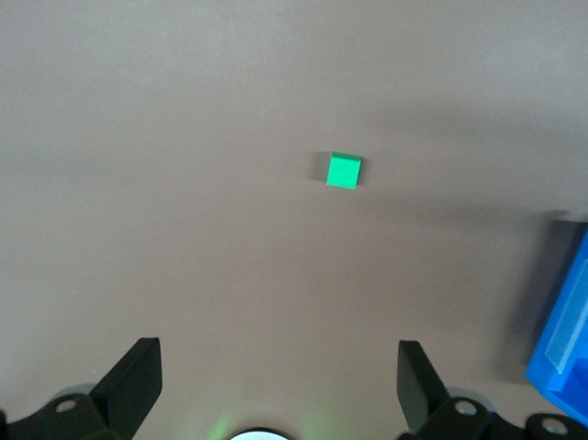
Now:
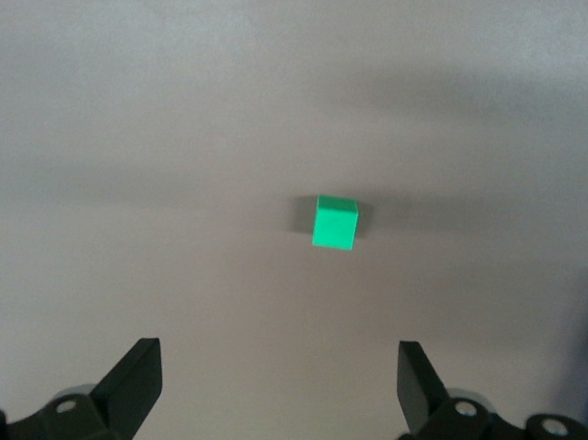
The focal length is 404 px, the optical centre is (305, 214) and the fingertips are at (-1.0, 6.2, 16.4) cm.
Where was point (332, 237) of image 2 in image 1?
[341, 178]
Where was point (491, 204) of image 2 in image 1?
[462, 163]
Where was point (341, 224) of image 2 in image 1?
[348, 169]
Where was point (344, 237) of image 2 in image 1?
[350, 179]
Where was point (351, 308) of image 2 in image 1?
[354, 240]
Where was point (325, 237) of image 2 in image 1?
[336, 178]
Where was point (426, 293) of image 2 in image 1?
[411, 229]
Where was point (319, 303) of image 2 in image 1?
[329, 234]
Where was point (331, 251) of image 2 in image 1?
[340, 189]
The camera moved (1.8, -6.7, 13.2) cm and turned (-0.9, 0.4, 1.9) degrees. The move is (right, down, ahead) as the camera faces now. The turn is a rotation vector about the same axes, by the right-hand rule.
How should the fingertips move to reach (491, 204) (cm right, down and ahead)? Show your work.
Same point in image 1: (462, 163)
Lens distortion: small
Corrected for the turn = (462, 163) rotated by (0.9, -0.4, -1.9) degrees = (457, 152)
Shift in y = 152 - 204 = -52 px
Pixels from centre = 152 - 214 = -62 px
Depth = (focal length * move down - pixels from centre * move ahead) / shift = (404 * (-6.7) - (-62) * 13.2) / (-52) = (-2706.8 - (-818.4)) / (-52) = -1888.4 / (-52) = 36.3 cm
Right of the camera: about 16.9 cm
Down from the camera: about -0.8 cm
Offset = (right, down, depth) - fingertips = (16.9, -0.8, 36.3) - (-1.0, 6.2, 16.4) = (17.9, -7.0, 19.9) cm
Between the fingers? no
